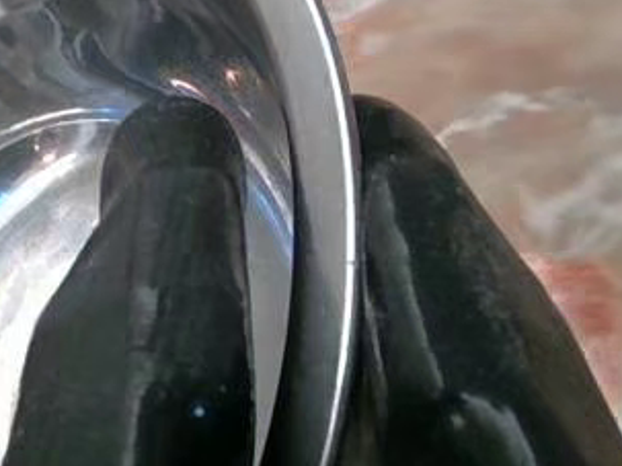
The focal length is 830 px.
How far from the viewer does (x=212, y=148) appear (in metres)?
0.07

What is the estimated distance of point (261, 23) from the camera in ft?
0.28

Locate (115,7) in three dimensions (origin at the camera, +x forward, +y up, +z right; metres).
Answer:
(0.138, 0.039, -0.034)

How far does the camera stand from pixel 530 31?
0.40m

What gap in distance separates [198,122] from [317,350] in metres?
0.03

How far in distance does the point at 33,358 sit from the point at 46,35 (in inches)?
4.15

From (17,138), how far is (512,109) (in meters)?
0.25

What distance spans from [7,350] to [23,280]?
0.044ft

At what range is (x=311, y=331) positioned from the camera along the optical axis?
68 millimetres

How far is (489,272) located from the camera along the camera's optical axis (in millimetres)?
68

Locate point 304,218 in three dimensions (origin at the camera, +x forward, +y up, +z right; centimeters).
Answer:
(7.3, 0.1, -0.1)

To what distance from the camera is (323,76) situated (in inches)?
3.07

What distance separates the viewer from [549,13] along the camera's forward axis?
406mm

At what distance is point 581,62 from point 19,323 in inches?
11.49

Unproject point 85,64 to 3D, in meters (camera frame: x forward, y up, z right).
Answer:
(0.150, 0.032, -0.042)

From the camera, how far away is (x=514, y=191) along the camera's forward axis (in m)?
0.33

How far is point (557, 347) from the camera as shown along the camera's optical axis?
0.216 feet

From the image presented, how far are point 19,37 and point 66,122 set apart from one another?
0.063 feet
